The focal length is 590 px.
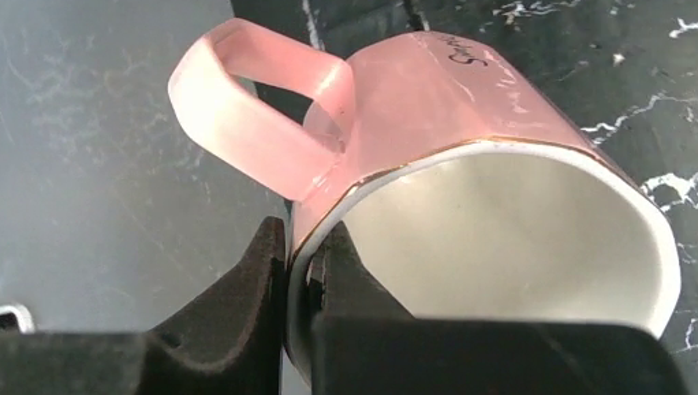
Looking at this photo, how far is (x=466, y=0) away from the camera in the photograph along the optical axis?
347mm

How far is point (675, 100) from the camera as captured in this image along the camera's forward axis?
1.014 feet

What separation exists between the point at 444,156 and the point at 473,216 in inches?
2.69

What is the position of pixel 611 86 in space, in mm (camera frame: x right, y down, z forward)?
(142, -60, 321)

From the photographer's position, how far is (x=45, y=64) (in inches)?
19.72

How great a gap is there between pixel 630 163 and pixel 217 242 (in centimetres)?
28.2

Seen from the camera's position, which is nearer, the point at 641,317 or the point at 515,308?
the point at 641,317

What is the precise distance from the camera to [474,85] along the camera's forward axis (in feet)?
0.437

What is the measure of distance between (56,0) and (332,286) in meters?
0.497

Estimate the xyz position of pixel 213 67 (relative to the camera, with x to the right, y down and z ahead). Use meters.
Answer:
(-0.028, -0.027, 0.119)

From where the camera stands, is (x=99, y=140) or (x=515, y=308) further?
(x=99, y=140)

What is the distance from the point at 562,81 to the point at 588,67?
0.015 m

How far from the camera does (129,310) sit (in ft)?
1.602

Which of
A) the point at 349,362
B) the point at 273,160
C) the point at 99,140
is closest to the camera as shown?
the point at 349,362

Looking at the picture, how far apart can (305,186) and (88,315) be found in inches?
17.89

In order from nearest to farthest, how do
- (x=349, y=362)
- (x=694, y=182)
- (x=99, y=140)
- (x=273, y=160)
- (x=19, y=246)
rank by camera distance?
(x=349, y=362), (x=273, y=160), (x=694, y=182), (x=99, y=140), (x=19, y=246)

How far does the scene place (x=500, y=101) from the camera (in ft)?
0.414

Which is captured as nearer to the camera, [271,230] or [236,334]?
[236,334]

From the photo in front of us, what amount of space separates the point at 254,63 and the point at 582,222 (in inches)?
3.56

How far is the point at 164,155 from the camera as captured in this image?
0.454 m

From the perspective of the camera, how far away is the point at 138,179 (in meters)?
0.468

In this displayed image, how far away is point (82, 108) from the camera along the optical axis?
0.487 meters

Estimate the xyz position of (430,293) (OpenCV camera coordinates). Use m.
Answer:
(0.023, 0.027, 0.169)
